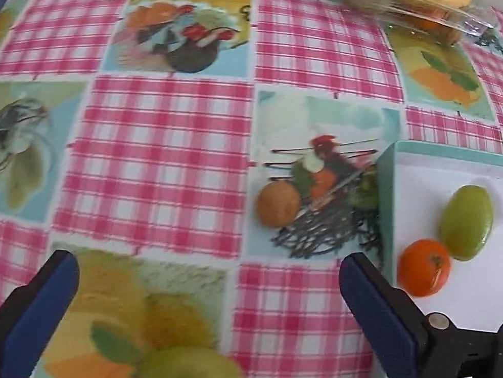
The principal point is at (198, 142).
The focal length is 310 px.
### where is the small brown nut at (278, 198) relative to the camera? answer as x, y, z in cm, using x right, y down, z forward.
(4.0, 2.1, 17.0)

